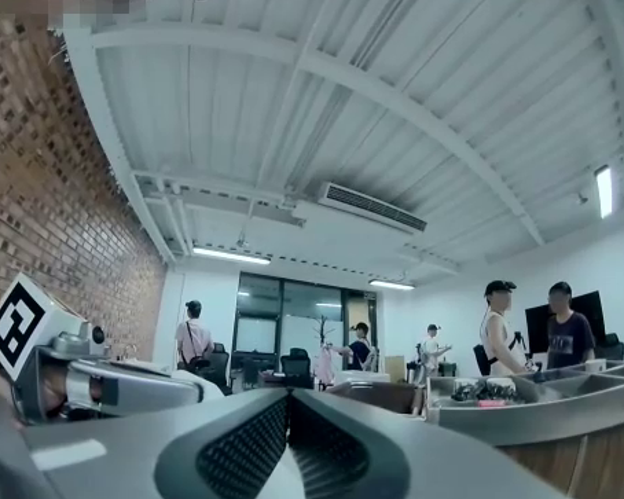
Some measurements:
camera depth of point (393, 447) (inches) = 2.0
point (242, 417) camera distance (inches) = 2.5
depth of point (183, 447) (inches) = 1.6
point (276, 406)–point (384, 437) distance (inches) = 1.9
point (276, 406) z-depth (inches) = 3.1
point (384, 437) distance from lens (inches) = 2.3
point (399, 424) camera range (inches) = 2.5
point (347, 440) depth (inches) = 2.4
